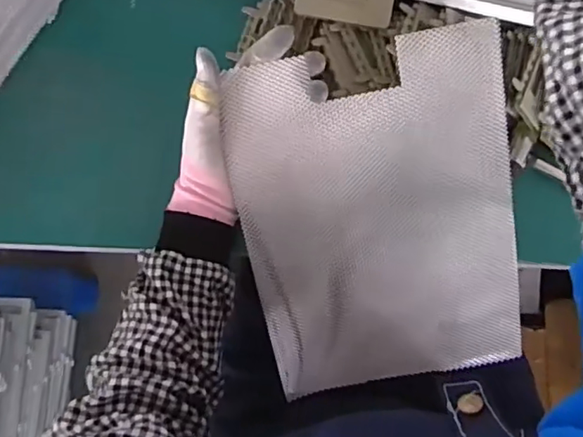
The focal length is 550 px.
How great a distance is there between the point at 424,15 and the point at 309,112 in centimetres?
13.7

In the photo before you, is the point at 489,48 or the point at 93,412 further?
the point at 489,48

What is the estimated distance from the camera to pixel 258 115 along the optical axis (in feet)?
1.586

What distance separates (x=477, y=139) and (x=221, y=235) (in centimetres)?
24.7

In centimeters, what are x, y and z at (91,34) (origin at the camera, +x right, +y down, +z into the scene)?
(-19.8, -18.3, 57.2)

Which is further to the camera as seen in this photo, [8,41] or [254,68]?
[8,41]

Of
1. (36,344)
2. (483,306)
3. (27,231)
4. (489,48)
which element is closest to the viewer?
(489,48)

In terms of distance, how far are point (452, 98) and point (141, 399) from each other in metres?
0.359

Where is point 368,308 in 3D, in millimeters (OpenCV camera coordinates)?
(75, 88, 527)

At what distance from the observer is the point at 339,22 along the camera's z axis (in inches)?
19.70

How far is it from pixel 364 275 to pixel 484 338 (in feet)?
0.443

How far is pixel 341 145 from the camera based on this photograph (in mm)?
492

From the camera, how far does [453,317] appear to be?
1.741 feet

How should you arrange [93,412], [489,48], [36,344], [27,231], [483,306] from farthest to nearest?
[36,344] > [27,231] > [483,306] > [489,48] > [93,412]

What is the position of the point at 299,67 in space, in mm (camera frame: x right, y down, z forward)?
(8, -127, 476)

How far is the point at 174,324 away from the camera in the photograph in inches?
17.57

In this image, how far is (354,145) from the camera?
491mm

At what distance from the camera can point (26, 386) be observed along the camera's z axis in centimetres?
80.7

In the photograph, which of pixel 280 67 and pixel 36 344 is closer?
pixel 280 67

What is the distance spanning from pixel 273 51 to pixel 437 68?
14.1 centimetres

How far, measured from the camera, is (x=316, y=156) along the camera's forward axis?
1.618ft

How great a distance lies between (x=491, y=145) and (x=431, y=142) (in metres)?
0.053

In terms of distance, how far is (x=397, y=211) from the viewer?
510mm
